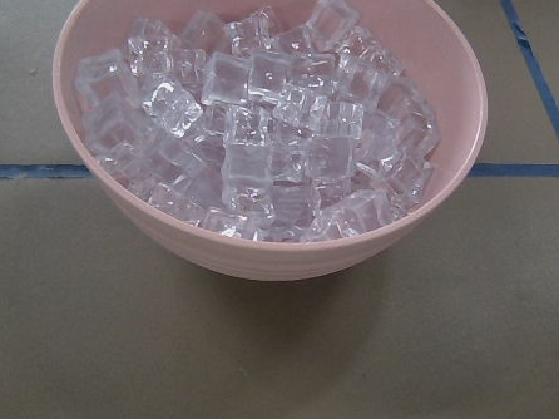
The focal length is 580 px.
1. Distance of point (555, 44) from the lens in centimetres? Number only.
45.6
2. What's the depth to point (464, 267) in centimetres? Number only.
33.6
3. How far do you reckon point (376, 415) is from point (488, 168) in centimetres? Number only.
18.3
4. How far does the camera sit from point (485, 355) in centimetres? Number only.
30.7
